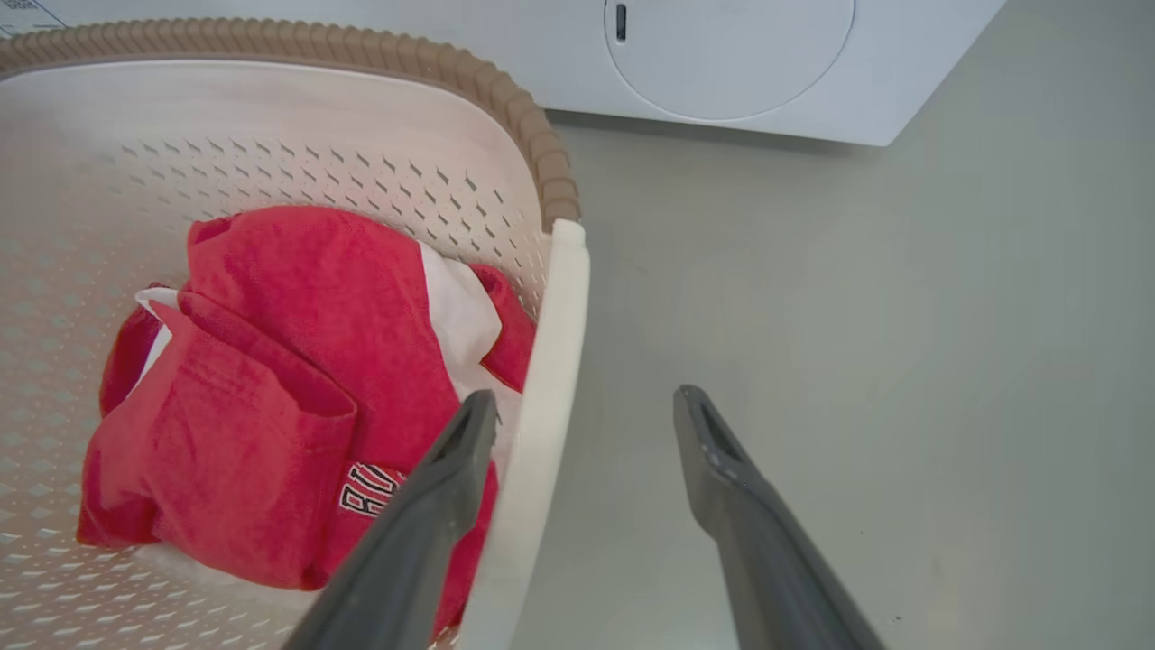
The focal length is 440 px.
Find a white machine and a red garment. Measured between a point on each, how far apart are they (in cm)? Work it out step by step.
White machine: at (816, 69), depth ≈ 17.5 cm
Red garment: at (258, 448), depth ≈ 18.2 cm
Offset across the image ≈ 27.8 cm
Depth offset = 18.2 − 17.5 = 0.7 cm
Straight-line distance = √(offset across the image² + depth offset²) = √(27.8² + 0.7²) = 27.8 cm
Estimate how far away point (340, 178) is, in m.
0.19
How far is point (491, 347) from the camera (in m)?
0.20
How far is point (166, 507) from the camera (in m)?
0.18
